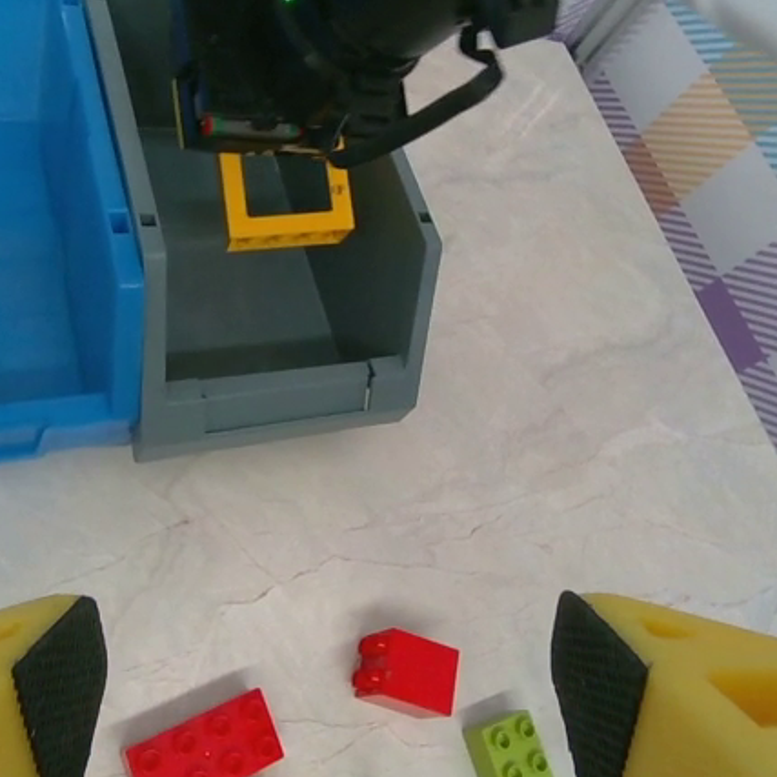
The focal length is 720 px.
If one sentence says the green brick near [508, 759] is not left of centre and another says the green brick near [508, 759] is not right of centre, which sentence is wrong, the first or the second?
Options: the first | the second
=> the second
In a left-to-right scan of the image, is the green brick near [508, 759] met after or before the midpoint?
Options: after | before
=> after
